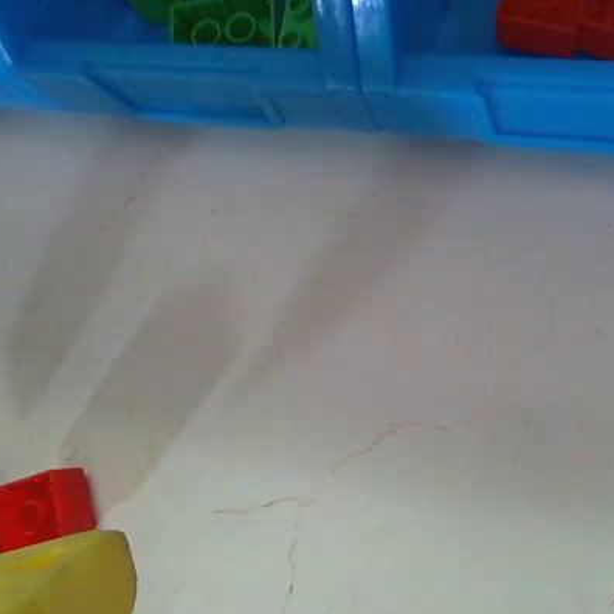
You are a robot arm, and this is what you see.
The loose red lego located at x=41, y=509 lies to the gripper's left.
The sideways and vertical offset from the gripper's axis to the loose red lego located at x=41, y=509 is 145 millimetres left and 97 millimetres down.
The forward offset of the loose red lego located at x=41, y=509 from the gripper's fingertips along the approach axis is 118 millimetres.
